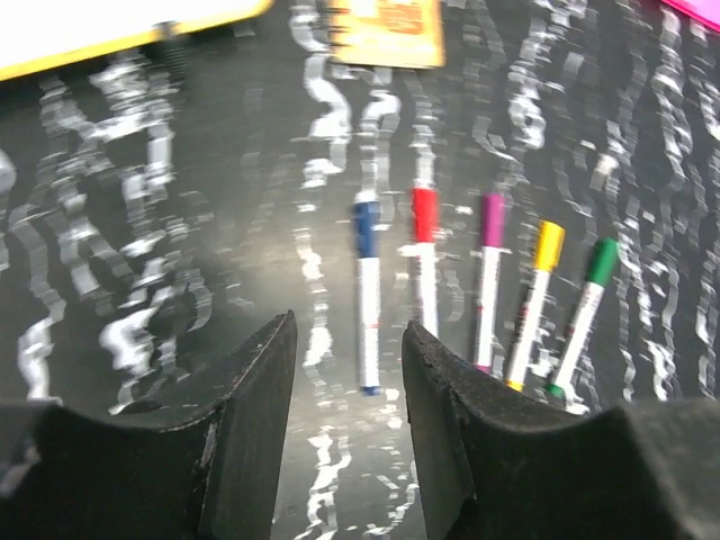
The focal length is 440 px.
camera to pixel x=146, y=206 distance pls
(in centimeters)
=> 28.7
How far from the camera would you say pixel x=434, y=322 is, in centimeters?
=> 33.7
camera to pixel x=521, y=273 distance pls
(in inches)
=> 14.2
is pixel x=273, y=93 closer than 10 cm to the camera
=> No.
